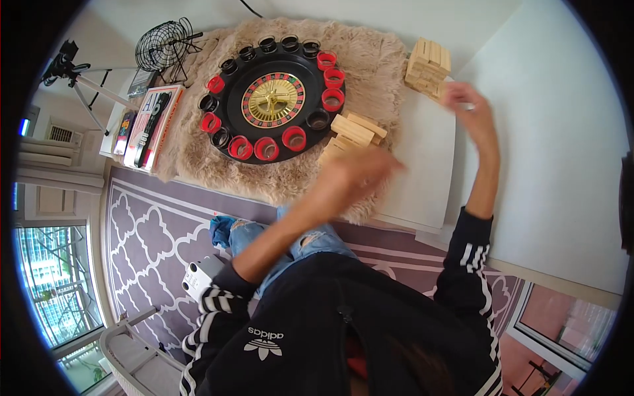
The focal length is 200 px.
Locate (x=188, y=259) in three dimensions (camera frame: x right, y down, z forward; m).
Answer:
(-0.653, 0.269, 0.774)

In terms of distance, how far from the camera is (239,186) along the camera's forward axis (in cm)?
35.1

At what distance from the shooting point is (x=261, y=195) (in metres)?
0.357

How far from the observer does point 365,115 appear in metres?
0.361

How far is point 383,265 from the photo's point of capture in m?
0.758

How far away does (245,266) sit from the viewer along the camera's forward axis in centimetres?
25.8

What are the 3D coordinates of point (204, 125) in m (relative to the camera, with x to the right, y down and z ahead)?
(-0.238, -0.152, 0.323)

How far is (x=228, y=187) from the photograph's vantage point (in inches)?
14.12

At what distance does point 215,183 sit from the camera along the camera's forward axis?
0.351 meters

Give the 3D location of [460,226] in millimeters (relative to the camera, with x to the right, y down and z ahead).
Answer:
(233, 40, 295)

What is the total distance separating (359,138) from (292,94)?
0.177 meters

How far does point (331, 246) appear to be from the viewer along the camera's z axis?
0.554 meters

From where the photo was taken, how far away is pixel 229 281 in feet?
0.865
